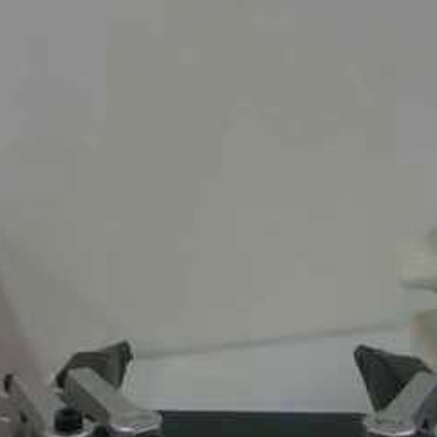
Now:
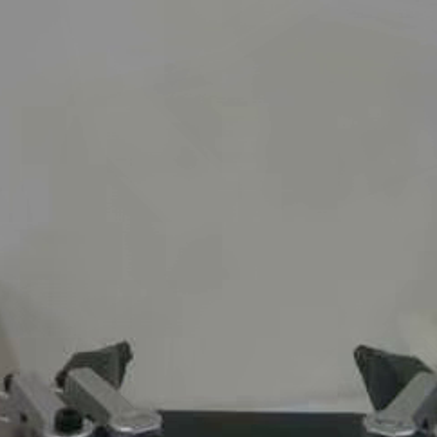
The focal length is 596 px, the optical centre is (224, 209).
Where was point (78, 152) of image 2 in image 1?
[67, 96]
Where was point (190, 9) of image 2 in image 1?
out of view
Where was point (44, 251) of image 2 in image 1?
[36, 199]
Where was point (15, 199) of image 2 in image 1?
[5, 146]
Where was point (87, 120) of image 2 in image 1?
[74, 63]
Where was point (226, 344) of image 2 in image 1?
[222, 286]
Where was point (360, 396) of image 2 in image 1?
[355, 333]
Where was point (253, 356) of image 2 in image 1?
[249, 297]
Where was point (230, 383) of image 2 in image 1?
[226, 325]
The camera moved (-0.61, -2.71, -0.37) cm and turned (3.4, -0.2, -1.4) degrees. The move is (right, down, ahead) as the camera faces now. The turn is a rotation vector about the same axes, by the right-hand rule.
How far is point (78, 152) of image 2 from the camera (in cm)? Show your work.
Same point in image 1: (67, 96)
Lens distortion: small
With the camera's turn undone = (67, 96) rotated by (-3.4, 0.2, 1.4) degrees = (73, 129)
Disparity in y = 129 - 152 = -23 px
Pixels from centre = 129 - 209 = -80 px
Depth = (focal length * move down - pixels from centre * move ahead) / disparity = (596 * (-2.71) - (-80) * (-0.37)) / (-23) = (-1615.16 - 29.6) / (-23) = -1644.76 / (-23) = 71.5 cm
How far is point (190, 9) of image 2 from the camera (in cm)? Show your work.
Same point in image 1: out of view, so can't triangulate
Depth by eye: about 66.7 cm
